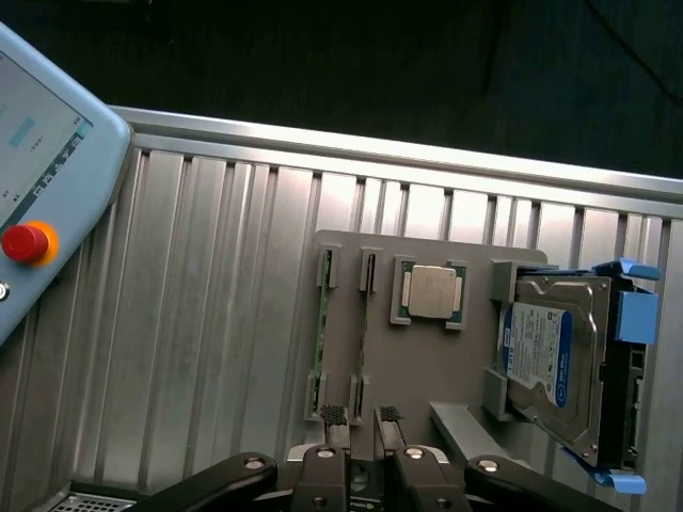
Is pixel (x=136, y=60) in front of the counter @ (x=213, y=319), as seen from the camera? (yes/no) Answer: No
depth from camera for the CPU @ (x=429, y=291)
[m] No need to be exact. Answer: 0.35 metres
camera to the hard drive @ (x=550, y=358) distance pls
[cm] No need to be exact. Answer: 27 centimetres
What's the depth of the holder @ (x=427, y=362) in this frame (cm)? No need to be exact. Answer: 37 centimetres
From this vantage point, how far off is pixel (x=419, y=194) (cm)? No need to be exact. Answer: 38 centimetres
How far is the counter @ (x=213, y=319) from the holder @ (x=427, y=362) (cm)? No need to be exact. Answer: 19 centimetres
